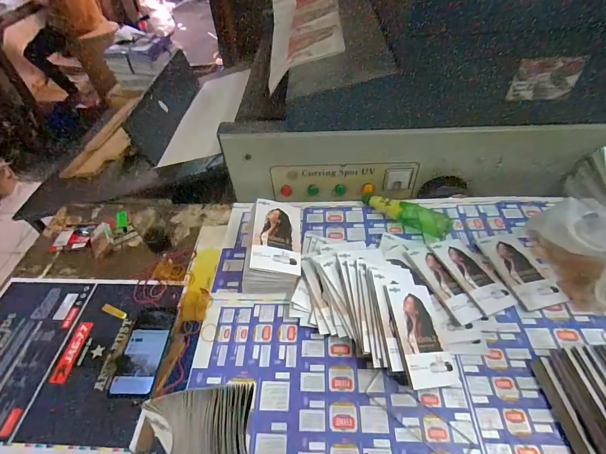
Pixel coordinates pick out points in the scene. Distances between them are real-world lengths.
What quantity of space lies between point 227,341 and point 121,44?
177.7 centimetres

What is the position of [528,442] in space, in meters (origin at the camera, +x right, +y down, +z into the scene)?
(0.348, 0.333, 0.501)

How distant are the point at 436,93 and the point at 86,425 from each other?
98.1cm

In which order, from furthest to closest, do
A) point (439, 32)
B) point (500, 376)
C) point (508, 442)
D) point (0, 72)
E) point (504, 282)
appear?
point (0, 72)
point (439, 32)
point (504, 282)
point (500, 376)
point (508, 442)

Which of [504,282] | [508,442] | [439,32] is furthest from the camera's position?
[439,32]

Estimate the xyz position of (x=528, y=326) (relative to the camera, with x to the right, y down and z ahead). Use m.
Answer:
(0.426, 0.188, 0.616)

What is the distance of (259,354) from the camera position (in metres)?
0.605

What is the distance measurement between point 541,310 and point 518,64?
0.512m

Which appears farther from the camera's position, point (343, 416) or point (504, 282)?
point (504, 282)

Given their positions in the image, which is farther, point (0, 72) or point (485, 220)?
point (0, 72)

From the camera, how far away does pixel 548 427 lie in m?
0.514

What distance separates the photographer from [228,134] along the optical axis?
0.798 m

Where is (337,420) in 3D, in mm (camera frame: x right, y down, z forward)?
(56, 313, 526)

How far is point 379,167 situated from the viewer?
0.857 metres

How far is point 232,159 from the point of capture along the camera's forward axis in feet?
2.761

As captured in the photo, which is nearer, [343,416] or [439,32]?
[343,416]

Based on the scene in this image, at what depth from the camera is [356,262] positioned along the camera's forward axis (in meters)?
0.652

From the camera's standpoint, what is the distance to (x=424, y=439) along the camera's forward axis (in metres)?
0.506

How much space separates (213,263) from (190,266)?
5.2 cm

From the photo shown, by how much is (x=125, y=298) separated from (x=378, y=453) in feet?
1.865

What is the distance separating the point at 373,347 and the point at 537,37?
71.1cm

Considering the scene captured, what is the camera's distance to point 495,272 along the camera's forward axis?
0.687 meters

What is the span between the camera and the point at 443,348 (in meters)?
0.576
